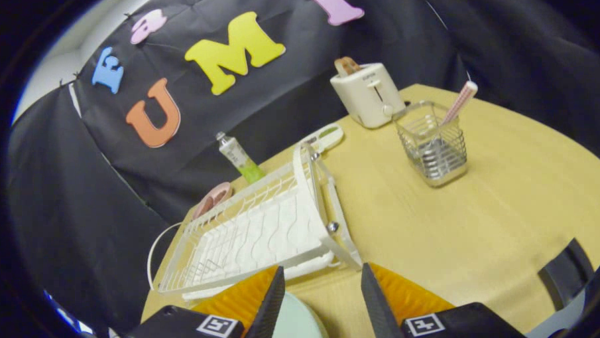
Prompt: Find how much deeper the surface at (x=175, y=68) is than the surface at (x=442, y=192) in this image. In cm, please. Format: JSON
Response: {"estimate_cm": 43.6}

Prompt: Find how much deeper the surface at (x=362, y=96) is than the surface at (x=397, y=220) in this image. In cm, please. Format: JSON
Response: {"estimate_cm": 21.9}

Prompt: Find how much deeper the surface at (x=164, y=178) is than the surface at (x=402, y=173) in this image. In cm, please. Format: JSON
Response: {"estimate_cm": 55.6}

Prompt: Not the pixel distance, the real one: how far is the surface at (x=402, y=173) from the surface at (x=362, y=96), in cm? Format: JSON
Response: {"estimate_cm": 25.1}

Prompt: What's the depth of the surface at (x=353, y=76) in this frame, in cm? Format: JSON
Response: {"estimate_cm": 45.4}

